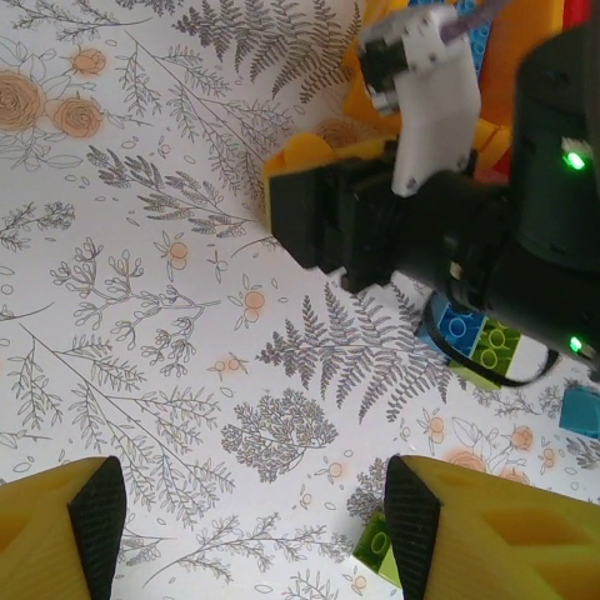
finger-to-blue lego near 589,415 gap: 35.2 centimetres
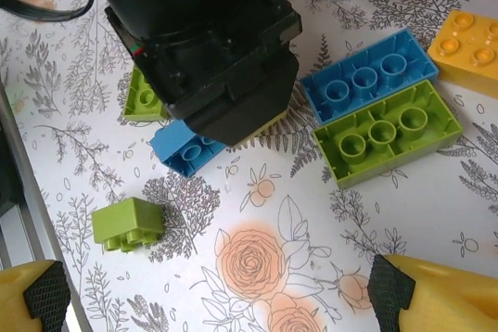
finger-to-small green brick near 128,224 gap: 12.8 centimetres
